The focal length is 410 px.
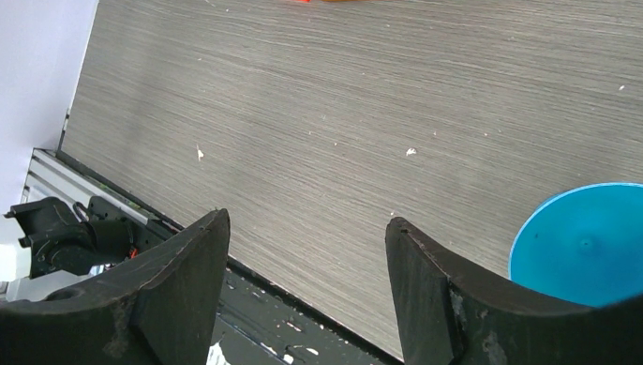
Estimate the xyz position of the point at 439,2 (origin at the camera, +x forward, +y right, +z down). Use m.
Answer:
(0.384, 0.112, -0.172)

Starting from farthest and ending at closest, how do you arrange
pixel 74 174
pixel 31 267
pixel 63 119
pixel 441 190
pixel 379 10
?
pixel 63 119 > pixel 74 174 > pixel 31 267 > pixel 379 10 > pixel 441 190

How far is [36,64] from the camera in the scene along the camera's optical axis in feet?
2.245

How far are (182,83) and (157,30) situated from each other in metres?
0.102

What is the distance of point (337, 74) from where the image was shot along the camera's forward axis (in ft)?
1.425

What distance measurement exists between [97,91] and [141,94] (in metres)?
0.110

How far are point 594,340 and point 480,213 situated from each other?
335mm

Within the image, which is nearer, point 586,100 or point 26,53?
point 586,100

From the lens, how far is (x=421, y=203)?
1.270ft

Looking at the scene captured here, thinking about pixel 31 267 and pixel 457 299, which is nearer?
pixel 457 299

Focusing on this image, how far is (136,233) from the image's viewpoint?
566 millimetres

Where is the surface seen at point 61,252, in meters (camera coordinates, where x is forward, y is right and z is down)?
(0.461, -0.301, 0.081)

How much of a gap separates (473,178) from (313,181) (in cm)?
16.5

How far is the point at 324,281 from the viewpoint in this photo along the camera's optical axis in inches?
17.05

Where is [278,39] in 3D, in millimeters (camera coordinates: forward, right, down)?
(474, -50, -168)

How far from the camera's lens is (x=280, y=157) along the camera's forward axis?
1.528ft

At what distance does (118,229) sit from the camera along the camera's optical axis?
55.2 cm

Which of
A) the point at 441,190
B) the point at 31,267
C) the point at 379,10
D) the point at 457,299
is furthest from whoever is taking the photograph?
the point at 31,267

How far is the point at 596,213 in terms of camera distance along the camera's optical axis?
29.8 centimetres

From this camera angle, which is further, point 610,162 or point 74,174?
point 74,174

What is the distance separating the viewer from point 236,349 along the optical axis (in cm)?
48.0

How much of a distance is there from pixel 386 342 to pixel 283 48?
1.111 feet

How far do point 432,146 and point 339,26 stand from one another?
167 mm
